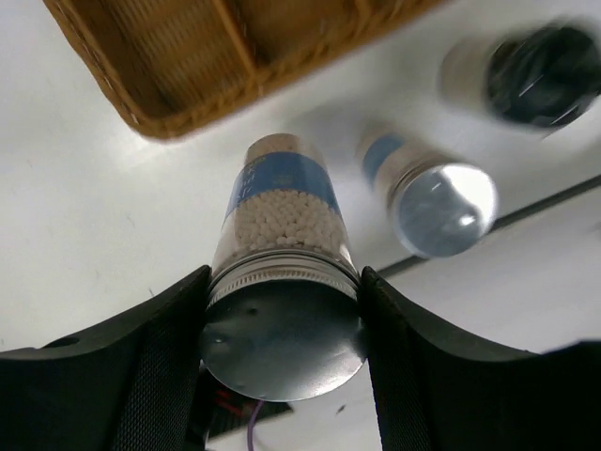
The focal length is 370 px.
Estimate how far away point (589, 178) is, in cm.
35.1
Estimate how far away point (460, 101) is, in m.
0.293
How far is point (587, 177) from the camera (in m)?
0.351
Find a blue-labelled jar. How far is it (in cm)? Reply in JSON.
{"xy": [283, 338], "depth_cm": 11.8}
